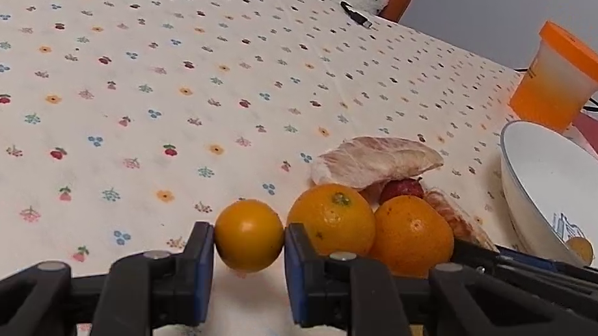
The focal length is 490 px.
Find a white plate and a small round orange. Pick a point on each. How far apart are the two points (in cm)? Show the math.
White plate: at (557, 192), depth ≈ 34.2 cm
Small round orange: at (247, 232), depth ≈ 14.6 cm
Difference in the image plane ≈ 25.7 cm
Depth difference = 34.2 − 14.6 = 19.6 cm
Total distance = √(difference in the image plane² + depth difference²) = √(25.7² + 19.6²) = 32.3 cm
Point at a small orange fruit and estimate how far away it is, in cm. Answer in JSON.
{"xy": [413, 236], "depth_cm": 19.9}
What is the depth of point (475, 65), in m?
0.56
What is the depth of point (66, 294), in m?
0.09
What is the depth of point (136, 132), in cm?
23.5
